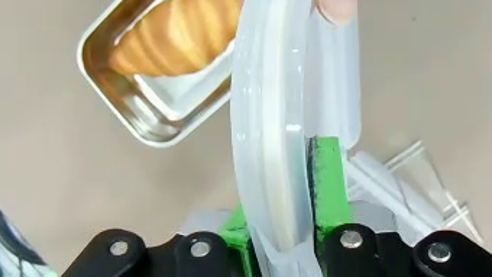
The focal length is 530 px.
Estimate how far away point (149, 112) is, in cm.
49.1
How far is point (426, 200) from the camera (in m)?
0.510
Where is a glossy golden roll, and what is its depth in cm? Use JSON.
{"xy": [181, 34], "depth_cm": 44.2}
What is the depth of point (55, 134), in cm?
51.6
